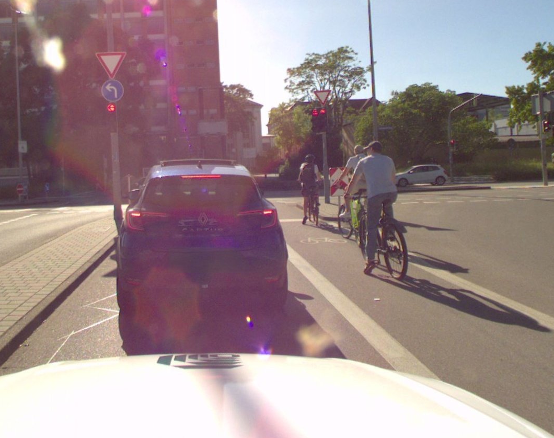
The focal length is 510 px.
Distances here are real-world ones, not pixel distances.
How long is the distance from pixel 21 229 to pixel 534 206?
14.3 metres

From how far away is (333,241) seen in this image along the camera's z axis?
395 inches

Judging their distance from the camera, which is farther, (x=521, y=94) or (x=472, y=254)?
(x=521, y=94)

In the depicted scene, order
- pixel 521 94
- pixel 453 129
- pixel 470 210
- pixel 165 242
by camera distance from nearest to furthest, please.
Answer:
pixel 165 242 → pixel 470 210 → pixel 453 129 → pixel 521 94

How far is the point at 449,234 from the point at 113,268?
7016 mm

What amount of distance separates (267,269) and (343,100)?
223 ft

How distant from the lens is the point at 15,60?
46020 millimetres

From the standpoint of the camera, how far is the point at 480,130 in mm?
47703

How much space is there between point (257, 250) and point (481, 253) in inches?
205

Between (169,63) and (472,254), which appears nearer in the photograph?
(472,254)

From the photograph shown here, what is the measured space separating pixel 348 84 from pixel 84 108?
39.9 meters

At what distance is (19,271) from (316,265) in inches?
166

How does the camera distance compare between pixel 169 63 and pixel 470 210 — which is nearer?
pixel 470 210

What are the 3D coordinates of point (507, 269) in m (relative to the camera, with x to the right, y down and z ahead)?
(3.08, 0.64, 7.80)

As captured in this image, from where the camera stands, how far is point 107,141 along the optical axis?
52435mm

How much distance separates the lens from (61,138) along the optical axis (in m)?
46.9

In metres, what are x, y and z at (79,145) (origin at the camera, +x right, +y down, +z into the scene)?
(-20.01, -7.21, 47.86)

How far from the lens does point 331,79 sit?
70.6 meters

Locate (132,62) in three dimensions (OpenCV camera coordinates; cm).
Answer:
(-1591, -1673, 5201)

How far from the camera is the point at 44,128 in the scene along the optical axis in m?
45.5

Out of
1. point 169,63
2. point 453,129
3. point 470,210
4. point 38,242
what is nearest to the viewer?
point 38,242

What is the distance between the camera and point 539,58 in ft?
162

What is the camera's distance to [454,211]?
49.9ft
